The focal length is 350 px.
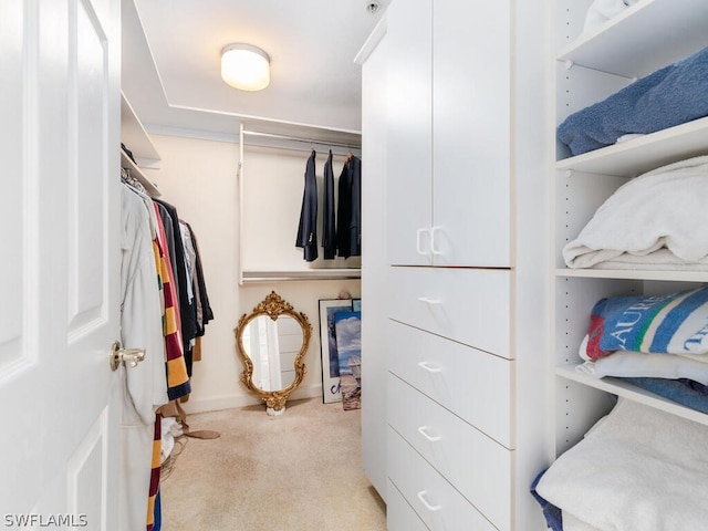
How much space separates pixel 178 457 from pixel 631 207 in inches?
99.0

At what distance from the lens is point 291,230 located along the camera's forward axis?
303 centimetres

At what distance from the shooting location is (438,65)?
3.67ft

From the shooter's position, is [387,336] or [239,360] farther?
[239,360]

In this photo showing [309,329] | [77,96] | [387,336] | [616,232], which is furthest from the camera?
[309,329]

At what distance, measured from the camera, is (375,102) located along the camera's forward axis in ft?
5.84

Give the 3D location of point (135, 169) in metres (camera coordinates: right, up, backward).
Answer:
(-1.11, 0.49, -1.81)

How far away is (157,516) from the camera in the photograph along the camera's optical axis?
1.46 meters

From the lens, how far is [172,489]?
1836 mm

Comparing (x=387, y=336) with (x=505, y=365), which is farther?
(x=387, y=336)

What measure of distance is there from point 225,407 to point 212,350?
477 millimetres

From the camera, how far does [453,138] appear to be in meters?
1.05

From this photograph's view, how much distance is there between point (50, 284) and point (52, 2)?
423mm

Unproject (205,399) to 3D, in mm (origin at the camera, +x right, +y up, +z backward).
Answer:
(-1185, -1070, -2822)

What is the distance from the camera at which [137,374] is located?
123 cm

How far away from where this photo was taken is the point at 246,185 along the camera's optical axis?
290 cm

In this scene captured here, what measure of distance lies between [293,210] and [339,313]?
976 millimetres

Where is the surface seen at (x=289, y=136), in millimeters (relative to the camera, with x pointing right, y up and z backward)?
(-516, 1028, -2826)

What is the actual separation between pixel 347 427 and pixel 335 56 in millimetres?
2436

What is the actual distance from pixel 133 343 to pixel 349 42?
1.86 meters

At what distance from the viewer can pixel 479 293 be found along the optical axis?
0.94 m

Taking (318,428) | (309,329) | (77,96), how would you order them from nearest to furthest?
(77,96) → (318,428) → (309,329)

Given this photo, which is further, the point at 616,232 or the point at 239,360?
the point at 239,360
